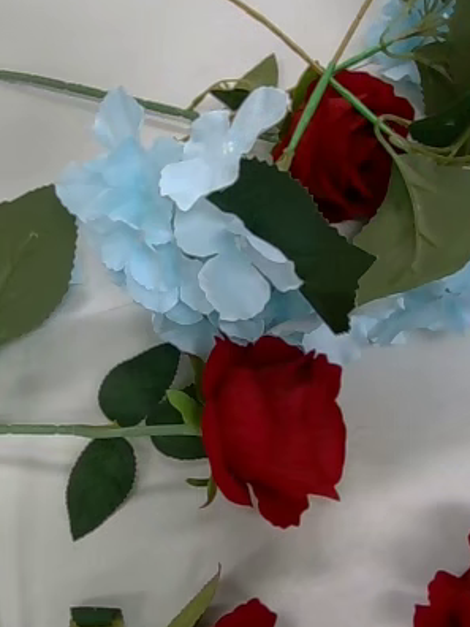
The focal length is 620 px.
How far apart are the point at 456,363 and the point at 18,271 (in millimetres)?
240

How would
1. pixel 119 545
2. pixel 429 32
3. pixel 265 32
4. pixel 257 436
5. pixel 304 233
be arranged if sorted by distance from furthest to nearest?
pixel 265 32, pixel 429 32, pixel 119 545, pixel 257 436, pixel 304 233

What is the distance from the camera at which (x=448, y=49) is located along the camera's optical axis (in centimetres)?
37.1

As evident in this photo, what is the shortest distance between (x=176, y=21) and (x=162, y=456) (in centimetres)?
33.5

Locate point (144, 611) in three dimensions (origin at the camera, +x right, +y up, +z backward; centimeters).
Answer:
(-4.5, -15.0, -29.8)

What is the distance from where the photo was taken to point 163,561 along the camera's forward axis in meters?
0.31

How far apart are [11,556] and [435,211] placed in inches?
10.92

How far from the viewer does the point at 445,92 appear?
0.38 metres

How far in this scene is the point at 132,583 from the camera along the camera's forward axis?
0.30 metres

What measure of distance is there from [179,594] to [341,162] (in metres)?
0.24

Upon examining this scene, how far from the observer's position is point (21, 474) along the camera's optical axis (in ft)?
1.11

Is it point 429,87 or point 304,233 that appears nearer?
point 304,233

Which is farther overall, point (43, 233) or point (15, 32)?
point (15, 32)

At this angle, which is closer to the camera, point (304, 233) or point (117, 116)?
point (304, 233)

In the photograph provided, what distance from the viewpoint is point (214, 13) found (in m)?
0.48

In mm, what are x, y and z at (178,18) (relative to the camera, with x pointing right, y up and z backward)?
(-44, 223, -487)

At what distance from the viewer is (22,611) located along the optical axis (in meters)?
0.30

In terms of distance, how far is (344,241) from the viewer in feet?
0.73

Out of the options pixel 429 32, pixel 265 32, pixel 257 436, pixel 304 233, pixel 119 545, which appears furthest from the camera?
pixel 265 32

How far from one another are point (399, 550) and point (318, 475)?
0.216ft

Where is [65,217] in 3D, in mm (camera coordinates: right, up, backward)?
(-89, 50, -326)

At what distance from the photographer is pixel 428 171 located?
31.0cm

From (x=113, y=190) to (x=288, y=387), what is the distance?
0.12 meters
